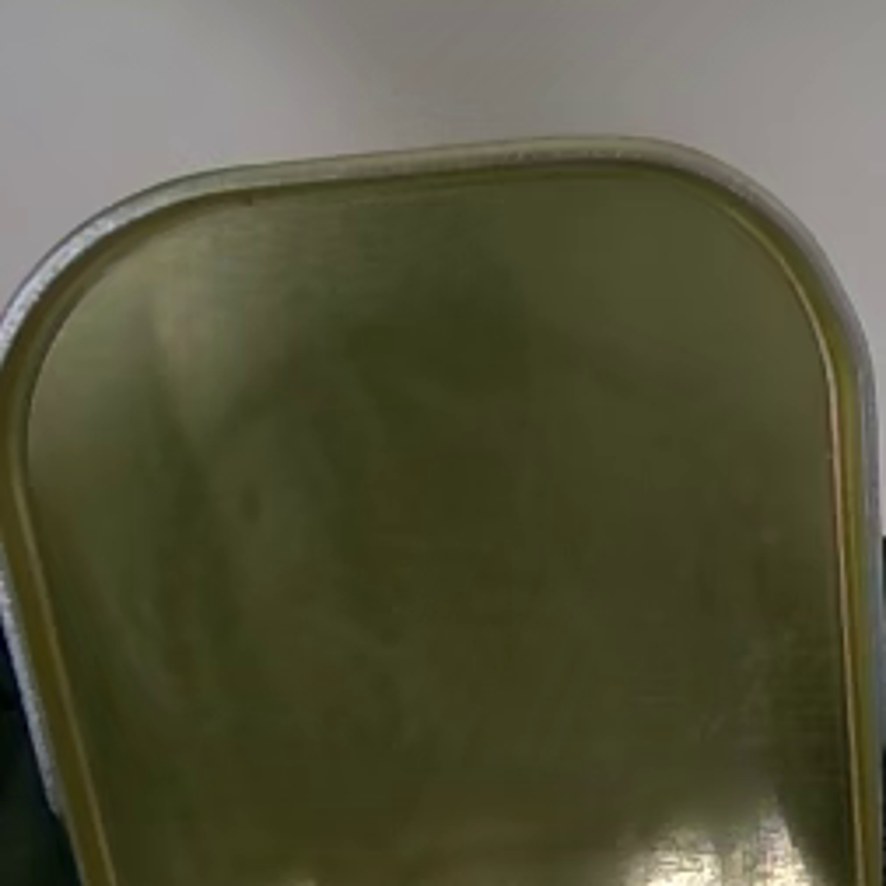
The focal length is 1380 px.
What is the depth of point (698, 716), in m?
0.09
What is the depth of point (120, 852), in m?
0.09
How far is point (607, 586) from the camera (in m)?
0.09
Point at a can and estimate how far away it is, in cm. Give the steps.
Pixel: (425, 488)
Opposite edges: (40, 759), (880, 727)
Size in the image = √((880 - 40)² + (759 - 727)²) = 841 px
Physical size ≈ 5.5 cm
Depth = focal length · physical size / size in the image = 1380 · 5.5 / 841 = 9.0 cm
